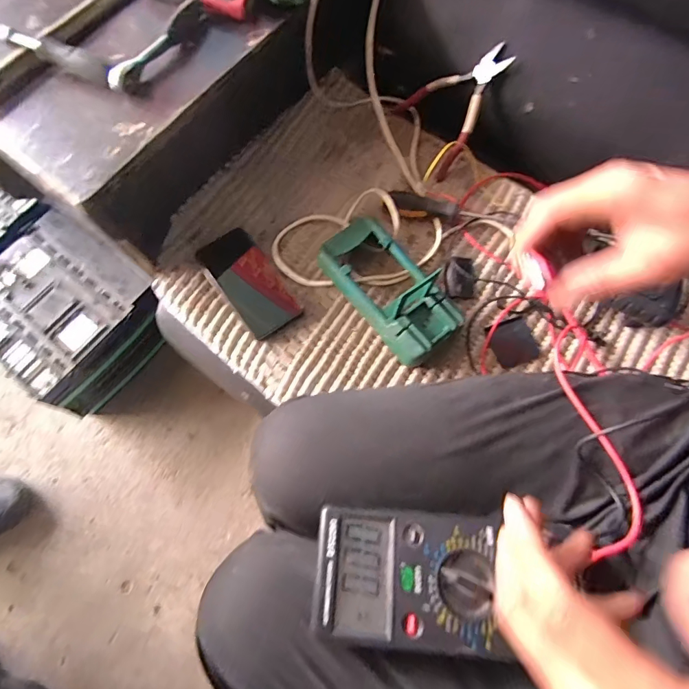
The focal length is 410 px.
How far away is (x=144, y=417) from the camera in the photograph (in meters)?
0.88

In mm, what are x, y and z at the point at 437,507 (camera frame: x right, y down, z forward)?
(74, 129, 336)

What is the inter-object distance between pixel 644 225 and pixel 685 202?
0.078 ft

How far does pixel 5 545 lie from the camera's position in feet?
2.61

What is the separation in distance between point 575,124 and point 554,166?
67mm

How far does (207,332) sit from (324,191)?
27.7cm

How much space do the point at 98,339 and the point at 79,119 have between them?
41.4cm

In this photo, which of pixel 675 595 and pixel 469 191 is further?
pixel 469 191

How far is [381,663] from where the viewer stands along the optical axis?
0.30 metres

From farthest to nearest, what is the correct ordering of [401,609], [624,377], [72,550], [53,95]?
[72,550] > [53,95] > [624,377] > [401,609]

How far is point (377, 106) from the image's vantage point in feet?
1.95

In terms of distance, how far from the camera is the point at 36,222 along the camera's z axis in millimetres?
812

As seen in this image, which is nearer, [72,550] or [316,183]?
[316,183]

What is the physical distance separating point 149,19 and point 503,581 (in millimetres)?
686

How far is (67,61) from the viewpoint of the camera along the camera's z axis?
443 millimetres

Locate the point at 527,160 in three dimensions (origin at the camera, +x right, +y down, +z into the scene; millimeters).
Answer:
(282, -285, 626)

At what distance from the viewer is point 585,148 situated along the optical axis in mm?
587

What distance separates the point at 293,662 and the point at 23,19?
2.432ft

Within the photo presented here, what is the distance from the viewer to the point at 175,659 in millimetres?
759

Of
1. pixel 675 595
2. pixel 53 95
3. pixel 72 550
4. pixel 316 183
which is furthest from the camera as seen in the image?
pixel 72 550

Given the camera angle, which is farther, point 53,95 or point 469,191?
point 469,191

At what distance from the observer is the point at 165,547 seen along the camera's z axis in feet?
2.65

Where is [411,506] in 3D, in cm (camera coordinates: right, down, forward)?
(5.3, 12.9, 33.6)
